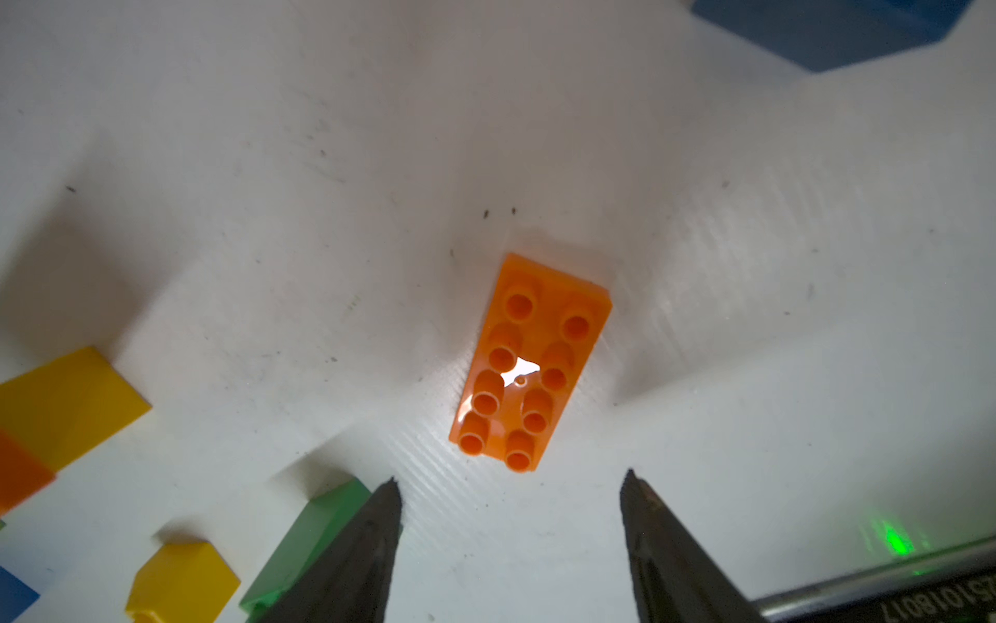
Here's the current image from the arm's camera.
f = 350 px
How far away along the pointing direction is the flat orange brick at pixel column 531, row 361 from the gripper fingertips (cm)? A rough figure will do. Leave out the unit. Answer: 3
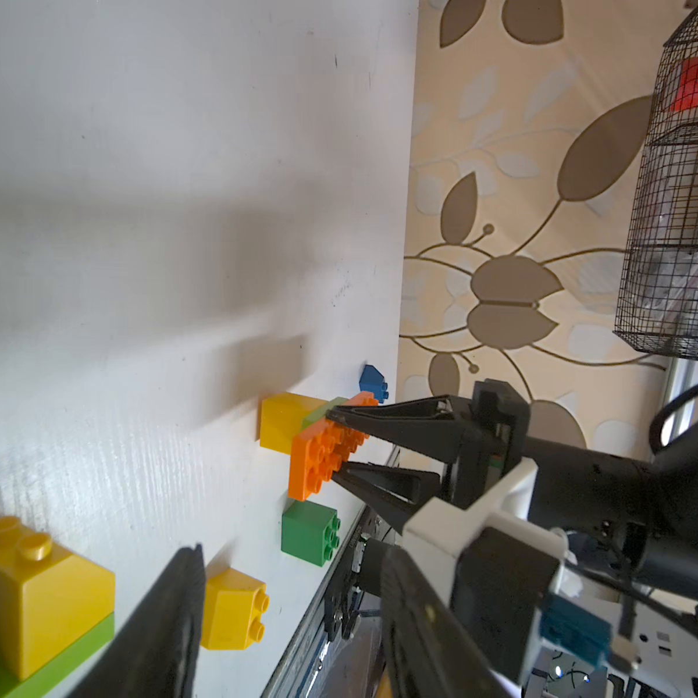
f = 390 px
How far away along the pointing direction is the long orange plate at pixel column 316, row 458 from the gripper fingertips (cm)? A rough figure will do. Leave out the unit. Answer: 12
